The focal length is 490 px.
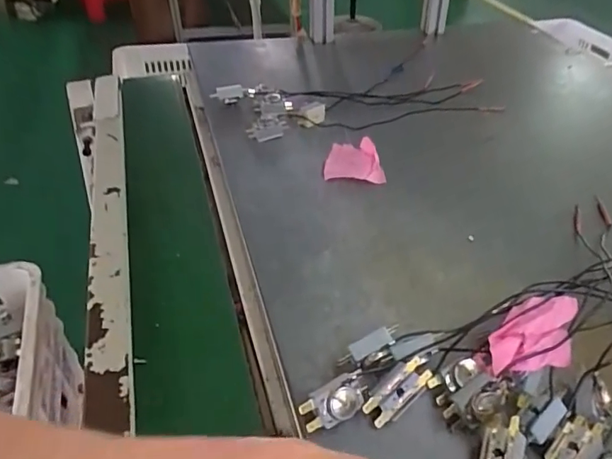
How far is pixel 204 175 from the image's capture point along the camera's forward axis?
69.6 centimetres

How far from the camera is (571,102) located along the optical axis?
1624 mm

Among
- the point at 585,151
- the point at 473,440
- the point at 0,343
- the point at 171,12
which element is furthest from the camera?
the point at 171,12

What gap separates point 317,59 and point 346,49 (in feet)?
0.214

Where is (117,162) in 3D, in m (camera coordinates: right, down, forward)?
(-0.262, -0.094, 0.725)

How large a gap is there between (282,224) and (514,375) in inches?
11.57

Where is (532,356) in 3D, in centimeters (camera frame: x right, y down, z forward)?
(18.5, 10.4, 38.8)

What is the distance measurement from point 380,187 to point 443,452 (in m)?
0.345

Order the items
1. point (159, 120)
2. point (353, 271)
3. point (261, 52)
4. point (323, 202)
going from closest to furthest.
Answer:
point (353, 271) < point (323, 202) < point (159, 120) < point (261, 52)

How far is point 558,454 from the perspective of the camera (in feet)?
1.148

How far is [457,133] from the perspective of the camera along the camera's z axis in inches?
28.68

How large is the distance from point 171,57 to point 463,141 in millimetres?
761

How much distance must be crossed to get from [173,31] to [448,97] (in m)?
1.306

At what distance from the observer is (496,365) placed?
1.256ft

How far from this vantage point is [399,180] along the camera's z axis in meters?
0.635

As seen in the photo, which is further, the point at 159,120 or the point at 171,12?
the point at 171,12

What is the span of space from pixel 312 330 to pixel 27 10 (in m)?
2.298

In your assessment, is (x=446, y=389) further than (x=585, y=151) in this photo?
No

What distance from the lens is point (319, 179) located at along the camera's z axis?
2.070ft

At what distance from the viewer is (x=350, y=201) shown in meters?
0.613

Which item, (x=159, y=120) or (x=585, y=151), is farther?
(x=585, y=151)

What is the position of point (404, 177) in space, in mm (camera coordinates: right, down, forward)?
(129, -68, 637)

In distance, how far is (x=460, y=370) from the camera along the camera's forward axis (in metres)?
0.395
